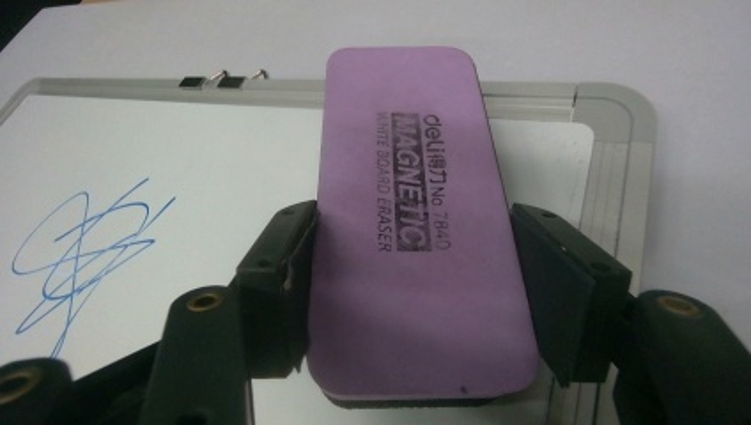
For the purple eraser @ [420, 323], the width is 0.05 m.
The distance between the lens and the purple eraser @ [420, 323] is 0.08 m.
